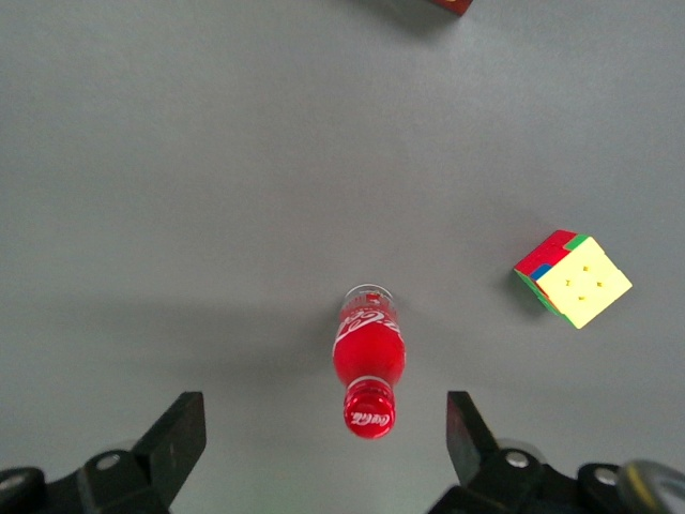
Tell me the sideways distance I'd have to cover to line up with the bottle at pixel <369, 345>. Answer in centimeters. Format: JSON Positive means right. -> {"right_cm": 2.4}
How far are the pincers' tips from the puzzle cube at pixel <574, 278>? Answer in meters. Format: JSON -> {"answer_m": 0.271}
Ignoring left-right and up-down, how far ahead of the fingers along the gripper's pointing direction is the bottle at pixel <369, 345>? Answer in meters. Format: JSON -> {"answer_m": 0.111}
